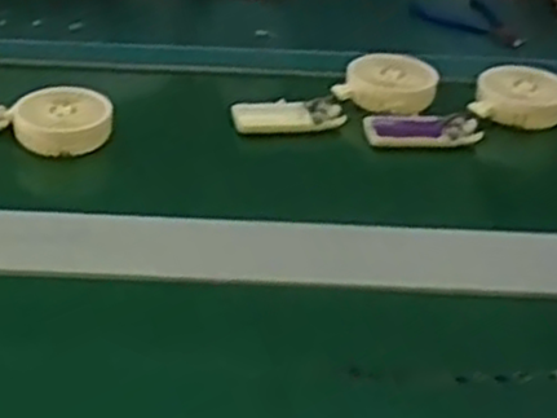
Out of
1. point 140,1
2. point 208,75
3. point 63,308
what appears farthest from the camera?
point 140,1

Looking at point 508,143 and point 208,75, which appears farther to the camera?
point 508,143

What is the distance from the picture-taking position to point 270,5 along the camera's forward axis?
1.20 meters

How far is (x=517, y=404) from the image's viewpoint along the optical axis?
2.098 ft

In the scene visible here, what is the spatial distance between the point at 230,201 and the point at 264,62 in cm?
16.4

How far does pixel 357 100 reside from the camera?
3.131 ft

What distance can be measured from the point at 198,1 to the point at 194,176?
16.04 inches

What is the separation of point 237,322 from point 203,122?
1.025ft

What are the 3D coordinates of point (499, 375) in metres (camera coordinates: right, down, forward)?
(0.145, 0.110, 0.646)

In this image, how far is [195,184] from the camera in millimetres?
898

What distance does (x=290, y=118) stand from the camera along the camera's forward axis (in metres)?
0.91

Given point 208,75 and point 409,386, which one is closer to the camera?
point 409,386

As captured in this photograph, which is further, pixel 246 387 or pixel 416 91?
pixel 416 91

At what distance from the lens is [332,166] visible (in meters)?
0.92

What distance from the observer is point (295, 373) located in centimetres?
63.8

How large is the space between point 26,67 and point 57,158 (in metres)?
0.14

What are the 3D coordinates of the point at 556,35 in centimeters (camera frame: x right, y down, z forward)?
(35.2, -22.2, 123.4)

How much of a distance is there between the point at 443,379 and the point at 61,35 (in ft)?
1.99

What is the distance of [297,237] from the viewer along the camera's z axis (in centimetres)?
81.8

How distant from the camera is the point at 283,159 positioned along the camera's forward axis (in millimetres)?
913

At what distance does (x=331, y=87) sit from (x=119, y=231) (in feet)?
0.96

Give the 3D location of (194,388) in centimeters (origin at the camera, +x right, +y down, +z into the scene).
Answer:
(-5.6, 11.9, 62.3)

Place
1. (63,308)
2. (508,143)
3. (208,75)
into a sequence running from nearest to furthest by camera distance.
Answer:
(63,308), (208,75), (508,143)
